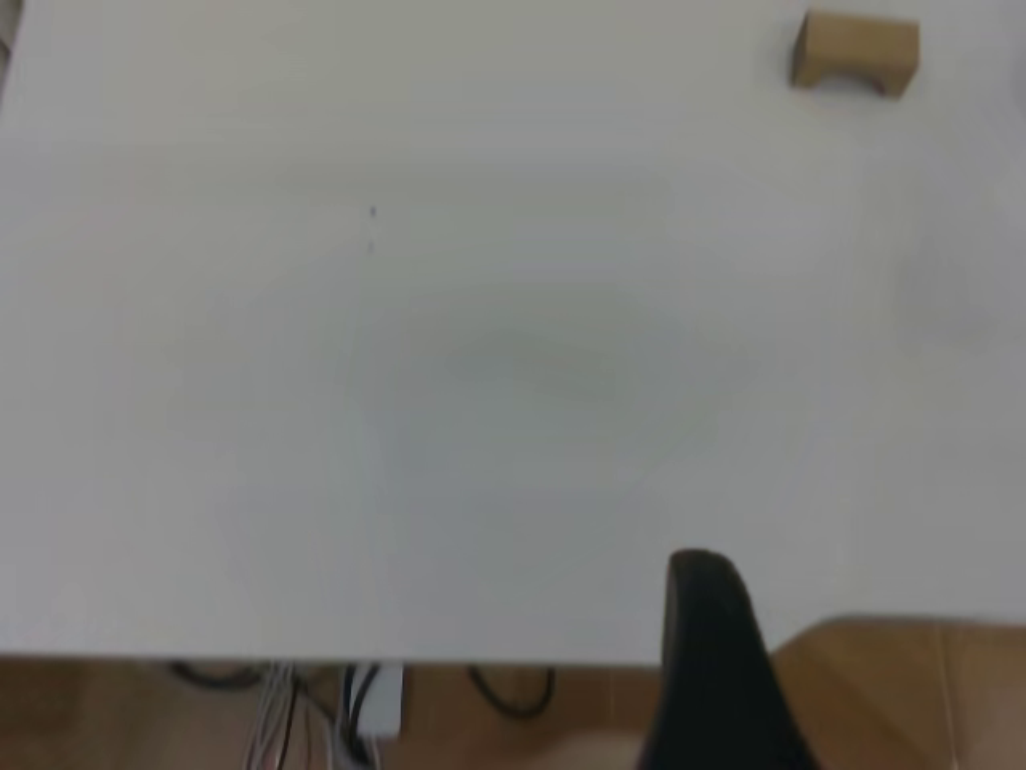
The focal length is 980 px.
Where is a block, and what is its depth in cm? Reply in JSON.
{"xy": [871, 48], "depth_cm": 53.4}
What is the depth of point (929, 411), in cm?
48.9
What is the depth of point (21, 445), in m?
0.49
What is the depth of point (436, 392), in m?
0.49
